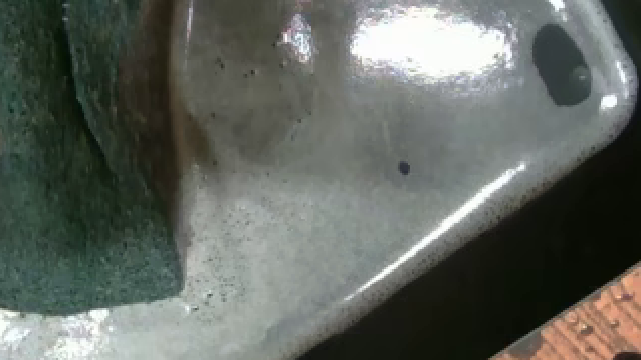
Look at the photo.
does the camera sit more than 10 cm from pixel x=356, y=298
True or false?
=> True
